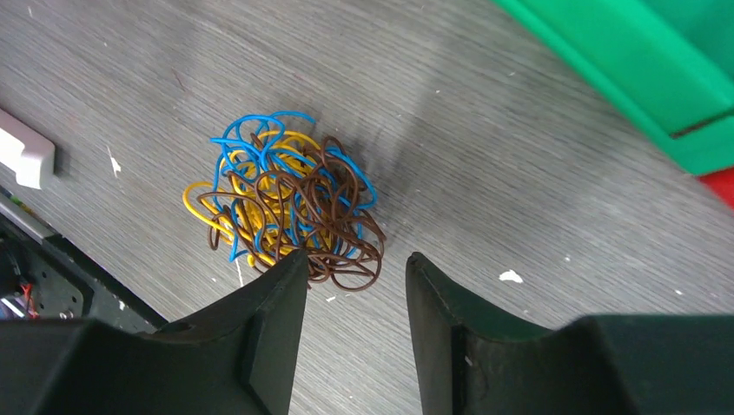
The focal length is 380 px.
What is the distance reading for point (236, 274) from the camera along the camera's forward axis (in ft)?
0.844

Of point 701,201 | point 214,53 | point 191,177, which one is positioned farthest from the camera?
point 191,177

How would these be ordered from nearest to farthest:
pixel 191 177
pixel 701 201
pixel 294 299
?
pixel 294 299, pixel 701 201, pixel 191 177

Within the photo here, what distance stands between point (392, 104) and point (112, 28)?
0.197 meters

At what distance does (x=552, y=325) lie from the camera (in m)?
0.187

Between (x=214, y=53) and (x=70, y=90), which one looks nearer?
(x=214, y=53)

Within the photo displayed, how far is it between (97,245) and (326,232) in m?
0.237

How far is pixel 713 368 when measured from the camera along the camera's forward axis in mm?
31

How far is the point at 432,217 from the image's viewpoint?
19.5 cm

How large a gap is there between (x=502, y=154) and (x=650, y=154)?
5.7 cm

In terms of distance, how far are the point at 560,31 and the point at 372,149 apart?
0.099 m

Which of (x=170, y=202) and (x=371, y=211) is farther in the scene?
(x=170, y=202)

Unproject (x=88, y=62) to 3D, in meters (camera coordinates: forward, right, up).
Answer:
(0.258, -0.194, 0.101)

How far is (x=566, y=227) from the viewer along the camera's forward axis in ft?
0.566

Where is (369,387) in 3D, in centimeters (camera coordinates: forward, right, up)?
(24.0, 0.2, -11.6)

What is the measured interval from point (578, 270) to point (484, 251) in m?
0.043

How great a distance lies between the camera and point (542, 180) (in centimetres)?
17.1

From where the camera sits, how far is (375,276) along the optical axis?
0.690 ft

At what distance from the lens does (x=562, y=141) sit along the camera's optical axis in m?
0.164

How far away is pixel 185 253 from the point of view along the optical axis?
271mm

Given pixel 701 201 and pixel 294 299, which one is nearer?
pixel 294 299

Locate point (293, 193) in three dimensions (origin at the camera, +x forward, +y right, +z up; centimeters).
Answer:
(18.4, -3.6, 0.7)

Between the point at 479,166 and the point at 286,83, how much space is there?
0.369 feet
